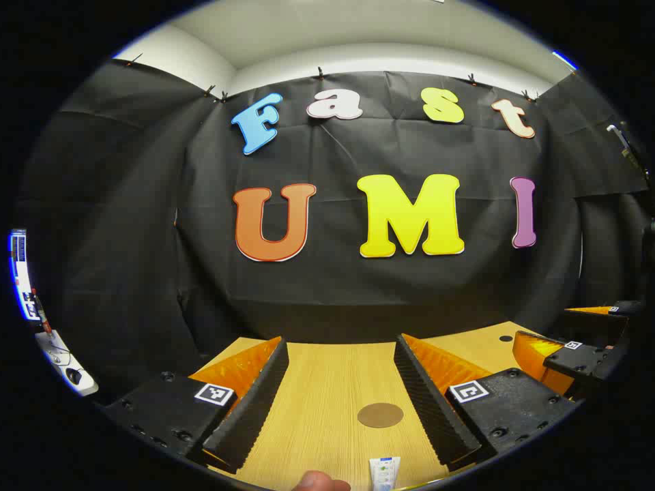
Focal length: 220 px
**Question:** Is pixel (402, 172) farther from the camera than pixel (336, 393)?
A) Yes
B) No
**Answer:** A)

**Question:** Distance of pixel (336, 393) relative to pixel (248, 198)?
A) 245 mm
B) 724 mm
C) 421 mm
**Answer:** B)

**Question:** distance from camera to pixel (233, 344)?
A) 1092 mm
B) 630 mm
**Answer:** B)

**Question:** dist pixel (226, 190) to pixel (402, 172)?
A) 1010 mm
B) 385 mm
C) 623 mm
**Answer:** C)

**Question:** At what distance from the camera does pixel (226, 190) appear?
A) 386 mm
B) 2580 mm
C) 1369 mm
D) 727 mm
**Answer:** D)

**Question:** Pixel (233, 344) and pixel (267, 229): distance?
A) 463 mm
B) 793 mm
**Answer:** A)

